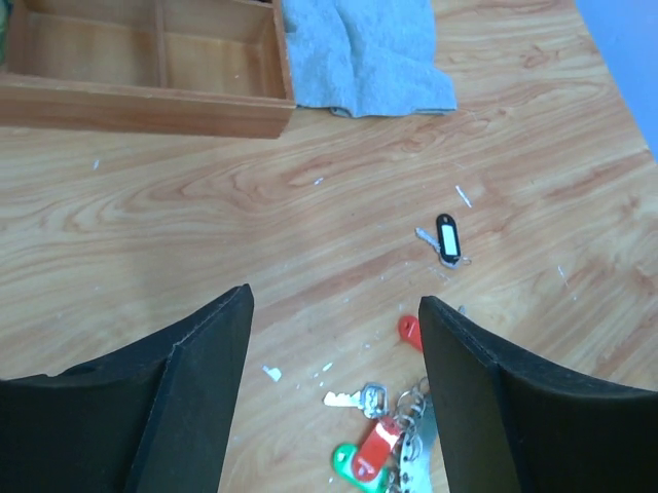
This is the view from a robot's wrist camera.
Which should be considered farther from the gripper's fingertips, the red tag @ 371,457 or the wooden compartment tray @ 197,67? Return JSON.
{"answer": "wooden compartment tray"}

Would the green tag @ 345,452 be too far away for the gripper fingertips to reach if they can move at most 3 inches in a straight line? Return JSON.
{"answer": true}

